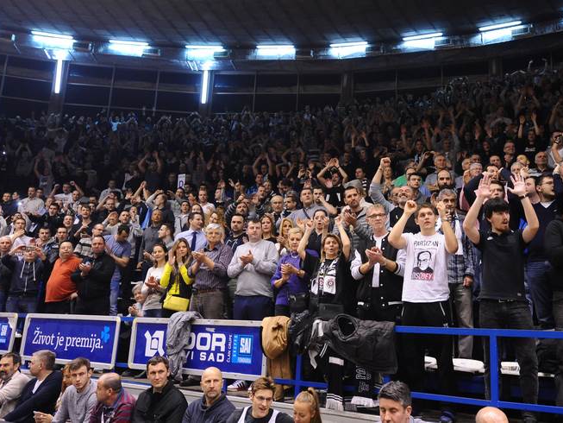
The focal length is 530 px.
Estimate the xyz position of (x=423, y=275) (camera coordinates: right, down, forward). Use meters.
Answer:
(1.23, 0.56, 4.50)

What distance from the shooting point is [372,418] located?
4.34 meters

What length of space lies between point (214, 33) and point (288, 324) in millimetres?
15494

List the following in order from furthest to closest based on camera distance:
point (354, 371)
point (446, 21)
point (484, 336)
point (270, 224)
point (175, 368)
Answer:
point (446, 21)
point (270, 224)
point (175, 368)
point (354, 371)
point (484, 336)

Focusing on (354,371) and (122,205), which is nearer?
(354,371)

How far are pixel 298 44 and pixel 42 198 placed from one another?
9986mm

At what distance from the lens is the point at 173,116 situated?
20.8m

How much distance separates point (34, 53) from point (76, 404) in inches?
705

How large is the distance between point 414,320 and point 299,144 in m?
9.54

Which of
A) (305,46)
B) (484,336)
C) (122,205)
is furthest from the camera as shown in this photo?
(305,46)

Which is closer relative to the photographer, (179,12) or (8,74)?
(179,12)

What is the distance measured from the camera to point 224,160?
13243 millimetres

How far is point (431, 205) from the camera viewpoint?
5.56 m

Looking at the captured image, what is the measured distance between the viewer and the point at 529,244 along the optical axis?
4635 millimetres

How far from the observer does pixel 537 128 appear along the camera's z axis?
8.88 m

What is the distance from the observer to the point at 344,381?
4.83 m

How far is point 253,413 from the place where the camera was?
4.69 meters

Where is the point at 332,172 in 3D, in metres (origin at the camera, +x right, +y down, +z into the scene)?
(0.95, -0.73, 9.77)

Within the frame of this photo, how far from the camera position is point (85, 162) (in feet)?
50.6

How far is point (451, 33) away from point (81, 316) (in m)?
14.4

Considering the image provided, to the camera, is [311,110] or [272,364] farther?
[311,110]

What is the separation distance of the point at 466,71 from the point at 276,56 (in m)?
6.82

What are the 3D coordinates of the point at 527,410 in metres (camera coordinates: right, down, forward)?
(1.79, 1.45, 3.71)
